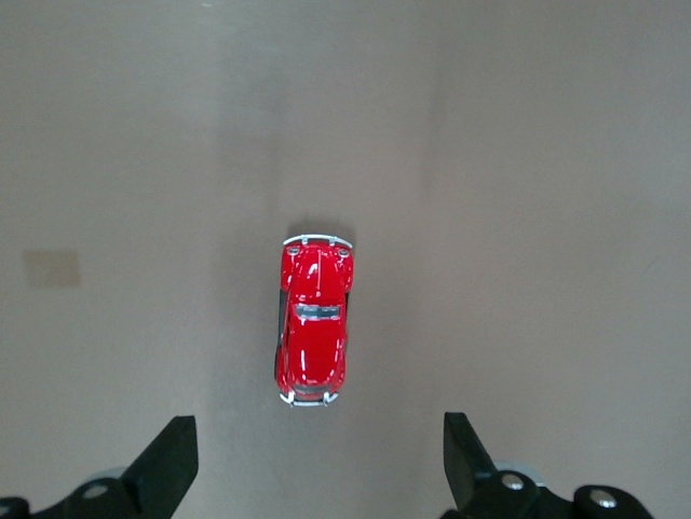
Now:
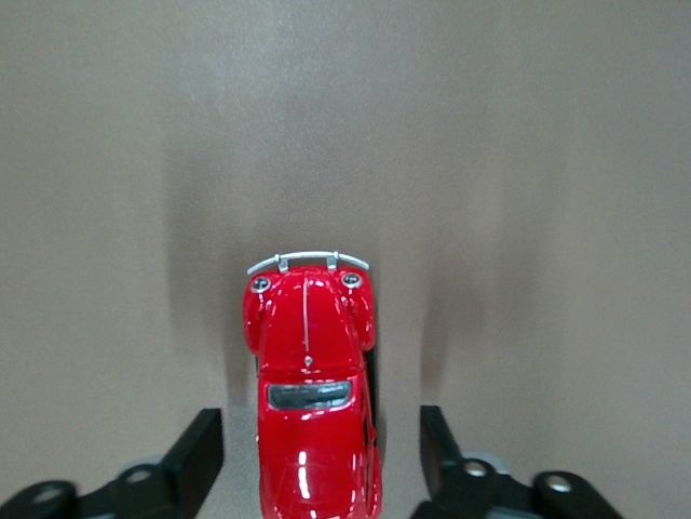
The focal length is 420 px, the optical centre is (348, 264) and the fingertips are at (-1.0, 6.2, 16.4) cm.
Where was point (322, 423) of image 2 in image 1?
[323, 327]
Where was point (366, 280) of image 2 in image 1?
[350, 254]
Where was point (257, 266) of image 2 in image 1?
[289, 240]
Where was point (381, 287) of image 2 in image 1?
[355, 253]
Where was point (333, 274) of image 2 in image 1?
[332, 248]
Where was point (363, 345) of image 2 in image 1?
[345, 289]
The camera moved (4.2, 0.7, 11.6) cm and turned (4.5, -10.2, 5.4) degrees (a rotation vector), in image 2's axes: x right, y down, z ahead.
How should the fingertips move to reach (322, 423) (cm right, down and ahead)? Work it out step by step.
Same point in image 1: (323, 327)
Lens distortion: small
Corrected for the turn = (323, 327) rotated by (-4.5, 10.2, -5.4) degrees = (406, 360)
Parallax in x = 406 − 322 = 84 px
Pixels from centre = 406 − 348 = 58 px
Depth = (focal length × move right − pixels from centre × move ahead) / parallax = (420 × 4.2 − 58 × 11.6) / 84 = (1764 − 672.8) / 84 = 1091.2 / 84 = 13.0 cm
Right of the camera = (x − centre x) × depth / focal length = (322 − 348) × 13.0 / 420 = -0.8 cm
Down from the camera = (y − centre y) × depth / focal length = (423 − 264) × 13.0 / 420 = 4.9 cm
From the fingertips = (right, down, depth) − fingertips = (-0.8, 4.9, 13.0) − (-1.0, 6.2, 16.4) = (0.2, -1.3, -3.4) cm
If I closed now, would that point be between the fingertips? maybe
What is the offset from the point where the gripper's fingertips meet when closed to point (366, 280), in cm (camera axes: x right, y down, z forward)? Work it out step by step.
Same point in image 1: (350, 254)
Lens distortion: small
Corrected for the turn = (350, 254) rotated by (-4.5, 10.2, -5.4) degrees = (426, 283)
Parallax in x = 426 − 366 = 60 px
Pixels from centre = 426 − 348 = 78 px
Depth = (focal length × move right − pixels from centre × move ahead) / parallax = (420 × 4.2 − 78 × 11.6) / 60 = (1764 − 904.8) / 60 = 859.2 / 60 = 14.3 cm
Right of the camera = (x − centre x) × depth / focal length = (366 − 348) × 14.3 / 420 = 0.6 cm
Down from the camera = (y − centre y) × depth / focal length = (280 − 264) × 14.3 / 420 = 0.5 cm
From the fingertips = (right, down, depth) − fingertips = (0.6, 0.5, 14.3) − (-1.0, 6.2, 16.4) = (1.6, -5.7, -2.1) cm
If I closed now, would that point be between the fingertips? no
